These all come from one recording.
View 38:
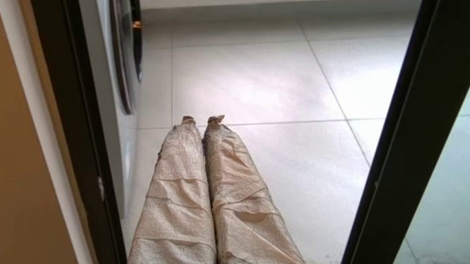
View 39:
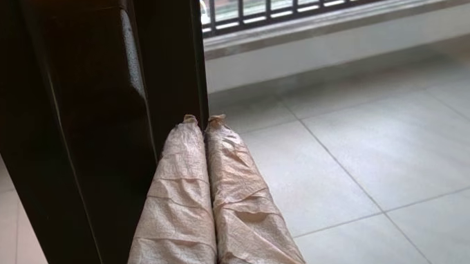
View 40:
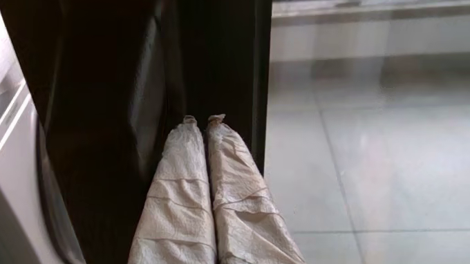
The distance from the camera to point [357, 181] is 1.54 m.
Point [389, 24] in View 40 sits 1.88 m from the camera.
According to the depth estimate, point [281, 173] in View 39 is 1.70 m from the camera.
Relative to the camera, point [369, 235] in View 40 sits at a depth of 1.40 m.
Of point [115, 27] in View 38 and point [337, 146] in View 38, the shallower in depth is point [115, 27] in View 38.
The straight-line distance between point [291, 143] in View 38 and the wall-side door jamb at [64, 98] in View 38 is 1.07 m.
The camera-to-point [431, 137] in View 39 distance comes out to 1.88 m.
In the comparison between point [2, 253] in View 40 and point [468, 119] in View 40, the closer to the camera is point [2, 253] in View 40.
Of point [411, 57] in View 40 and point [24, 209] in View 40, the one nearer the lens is point [24, 209] in View 40.
